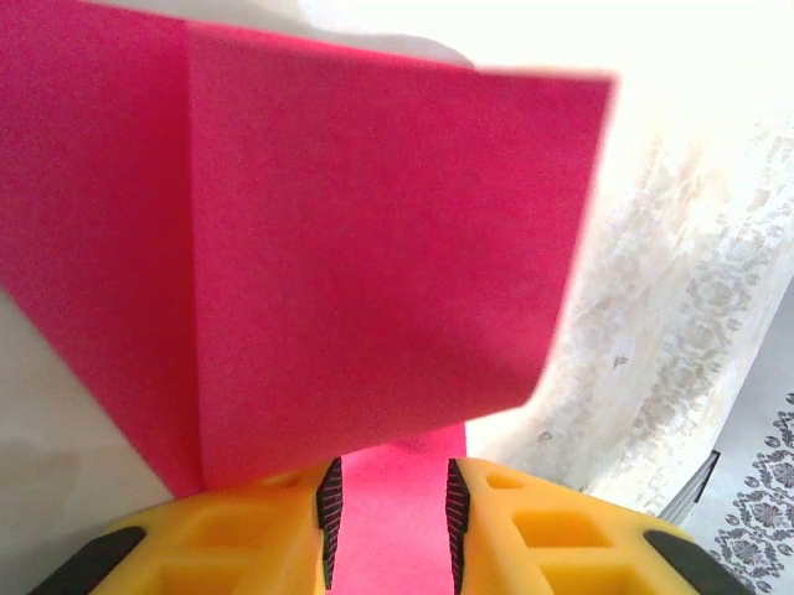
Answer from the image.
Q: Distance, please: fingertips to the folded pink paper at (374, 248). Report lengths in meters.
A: The distance separating the folded pink paper at (374, 248) from the fingertips is 0.046 m.
